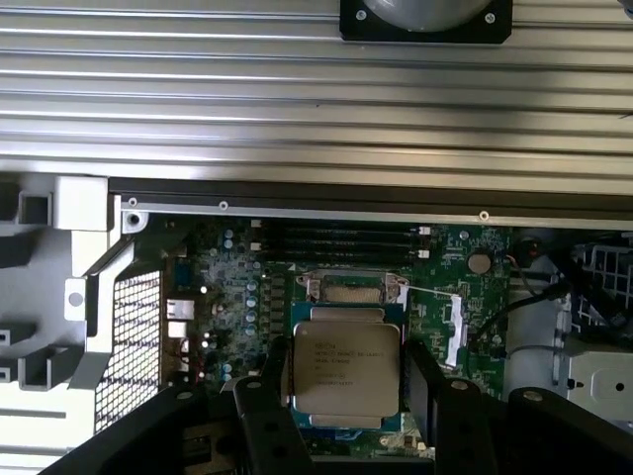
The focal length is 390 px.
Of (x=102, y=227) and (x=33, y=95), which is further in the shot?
(x=33, y=95)

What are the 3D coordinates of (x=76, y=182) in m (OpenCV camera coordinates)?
(-0.130, -0.032, 0.209)

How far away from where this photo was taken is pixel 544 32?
0.36m

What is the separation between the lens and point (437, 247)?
354mm

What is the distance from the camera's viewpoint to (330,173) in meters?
0.38

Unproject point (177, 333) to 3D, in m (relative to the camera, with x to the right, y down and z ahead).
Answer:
(-0.120, 0.080, 0.336)

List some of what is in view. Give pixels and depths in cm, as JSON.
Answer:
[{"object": "cpu", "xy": [343, 372], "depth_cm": 14.1}]

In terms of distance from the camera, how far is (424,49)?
370mm

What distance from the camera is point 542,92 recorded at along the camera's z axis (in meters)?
0.37

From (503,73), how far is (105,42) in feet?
1.26

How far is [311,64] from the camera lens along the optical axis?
14.78 inches

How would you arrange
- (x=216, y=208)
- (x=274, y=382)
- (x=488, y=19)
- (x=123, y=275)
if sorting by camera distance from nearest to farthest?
(x=274, y=382)
(x=216, y=208)
(x=123, y=275)
(x=488, y=19)

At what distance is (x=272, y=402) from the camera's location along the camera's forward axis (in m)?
0.10

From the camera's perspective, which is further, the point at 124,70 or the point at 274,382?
the point at 124,70

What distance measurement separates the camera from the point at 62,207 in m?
0.21

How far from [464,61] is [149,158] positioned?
12.45 inches

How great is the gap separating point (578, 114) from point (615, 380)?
0.795ft

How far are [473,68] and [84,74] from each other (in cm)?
37.5
